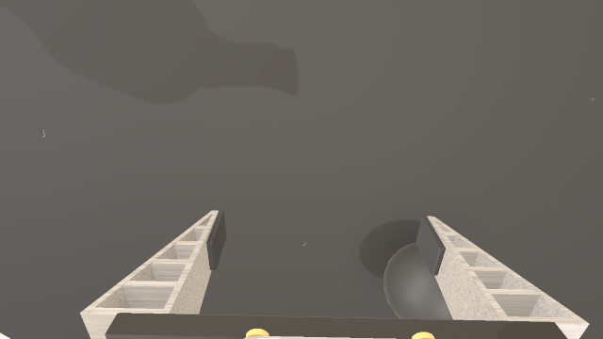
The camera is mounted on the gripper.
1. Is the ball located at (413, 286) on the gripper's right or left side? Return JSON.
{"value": "right"}
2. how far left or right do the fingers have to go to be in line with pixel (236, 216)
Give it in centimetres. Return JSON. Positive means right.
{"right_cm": -6.0}
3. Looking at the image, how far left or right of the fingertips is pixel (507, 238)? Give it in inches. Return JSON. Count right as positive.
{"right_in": 6.6}
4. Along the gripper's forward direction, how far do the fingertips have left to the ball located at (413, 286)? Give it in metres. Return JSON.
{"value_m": 0.067}
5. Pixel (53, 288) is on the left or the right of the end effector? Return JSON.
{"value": "left"}
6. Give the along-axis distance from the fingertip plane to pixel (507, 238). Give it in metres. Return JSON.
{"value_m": 0.120}
